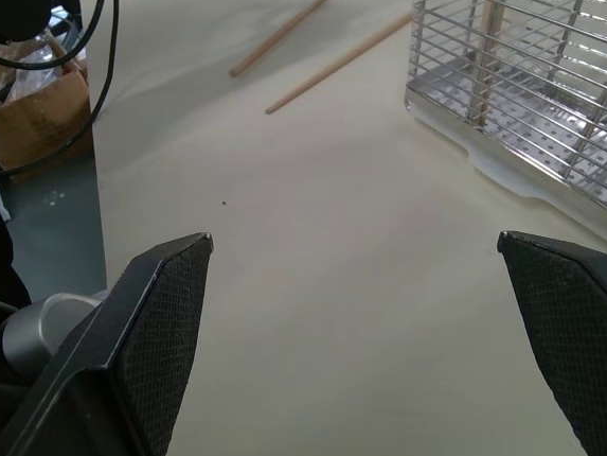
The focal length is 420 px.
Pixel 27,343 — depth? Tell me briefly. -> The z-distance from the camera to pixel 27,343 is 13.8 in.
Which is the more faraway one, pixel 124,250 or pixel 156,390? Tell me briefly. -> Of the two, pixel 124,250 and pixel 156,390, the farther is pixel 124,250.
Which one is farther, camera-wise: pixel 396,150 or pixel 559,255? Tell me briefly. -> Between pixel 396,150 and pixel 559,255, the more distant from the lens is pixel 396,150.
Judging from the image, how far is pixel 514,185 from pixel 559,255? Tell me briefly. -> The vector from pixel 514,185 to pixel 559,255 has a length of 8.3 in.
